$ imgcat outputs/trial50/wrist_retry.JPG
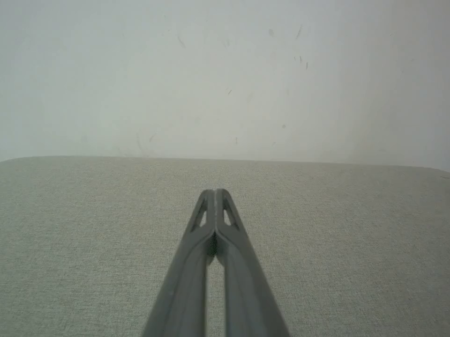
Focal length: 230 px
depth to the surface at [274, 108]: 59.6 centimetres
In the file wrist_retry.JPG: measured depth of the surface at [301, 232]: 28.9 centimetres
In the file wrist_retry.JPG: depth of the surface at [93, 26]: 48.0 centimetres
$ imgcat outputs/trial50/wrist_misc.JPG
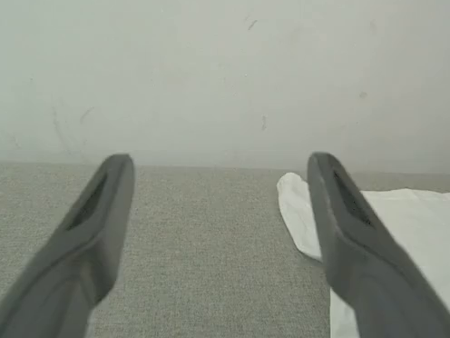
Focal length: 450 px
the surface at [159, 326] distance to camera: 27.2 centimetres
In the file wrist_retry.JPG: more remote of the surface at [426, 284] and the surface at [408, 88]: the surface at [408, 88]
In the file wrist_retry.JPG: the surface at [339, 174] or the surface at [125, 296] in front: the surface at [125, 296]
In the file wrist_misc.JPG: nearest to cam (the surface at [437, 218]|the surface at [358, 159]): the surface at [437, 218]
